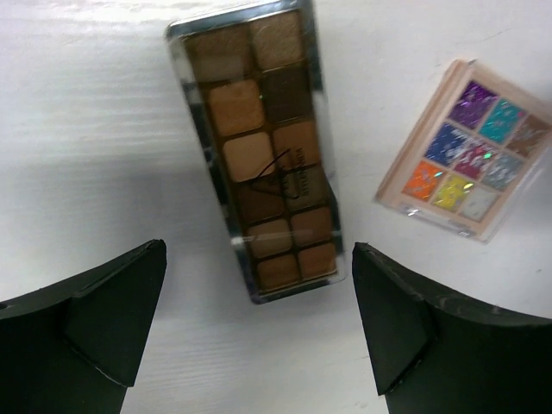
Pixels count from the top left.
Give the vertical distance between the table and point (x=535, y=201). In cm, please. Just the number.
0.0
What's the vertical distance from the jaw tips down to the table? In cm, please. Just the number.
1.6
